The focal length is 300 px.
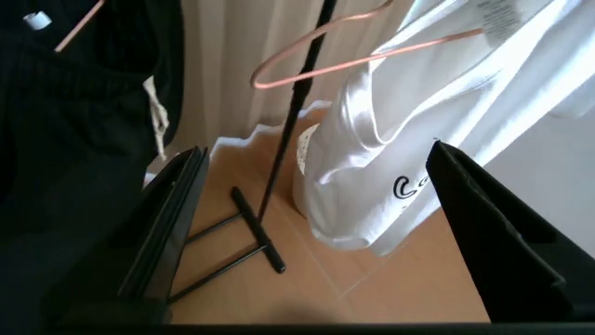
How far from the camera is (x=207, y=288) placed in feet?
3.399

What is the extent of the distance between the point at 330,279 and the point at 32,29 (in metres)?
1.096

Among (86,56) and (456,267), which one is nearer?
(86,56)

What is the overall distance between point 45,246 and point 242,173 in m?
0.983

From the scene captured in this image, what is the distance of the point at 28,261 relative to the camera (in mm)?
270

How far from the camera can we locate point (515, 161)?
1121mm

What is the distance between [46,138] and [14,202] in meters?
0.055

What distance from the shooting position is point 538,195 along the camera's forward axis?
1.108 m

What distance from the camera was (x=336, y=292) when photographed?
44.09 inches

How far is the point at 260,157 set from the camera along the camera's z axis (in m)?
1.320

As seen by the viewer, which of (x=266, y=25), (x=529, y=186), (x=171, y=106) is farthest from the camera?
(x=529, y=186)

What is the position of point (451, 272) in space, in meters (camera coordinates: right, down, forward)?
(0.639, 0.435, 1.240)

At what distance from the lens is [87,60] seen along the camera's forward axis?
30.9 cm

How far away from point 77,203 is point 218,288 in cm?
84.8

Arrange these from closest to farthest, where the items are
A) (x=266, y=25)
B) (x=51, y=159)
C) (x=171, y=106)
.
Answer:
(x=51, y=159)
(x=171, y=106)
(x=266, y=25)

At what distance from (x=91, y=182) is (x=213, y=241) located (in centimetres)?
84.0

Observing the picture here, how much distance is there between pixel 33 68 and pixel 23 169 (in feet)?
0.260

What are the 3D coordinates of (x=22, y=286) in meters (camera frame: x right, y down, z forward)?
(-0.251, 0.111, 0.279)

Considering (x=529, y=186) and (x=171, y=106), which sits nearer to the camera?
(x=171, y=106)

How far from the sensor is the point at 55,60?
24.3cm

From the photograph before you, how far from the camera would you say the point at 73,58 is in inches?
11.71

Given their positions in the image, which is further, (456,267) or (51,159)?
(456,267)

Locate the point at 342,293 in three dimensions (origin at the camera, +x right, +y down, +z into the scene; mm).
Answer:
(175, 472, 1124)
